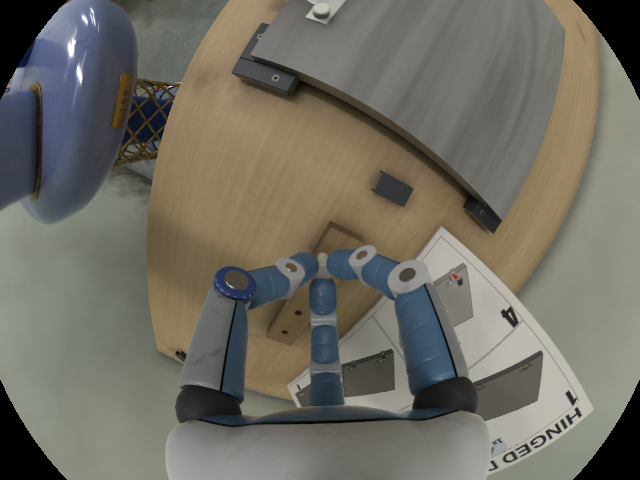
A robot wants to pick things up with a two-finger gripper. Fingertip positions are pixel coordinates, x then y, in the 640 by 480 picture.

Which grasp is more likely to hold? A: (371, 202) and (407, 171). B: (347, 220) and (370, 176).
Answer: A

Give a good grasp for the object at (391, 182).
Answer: [[380, 206], [401, 168]]

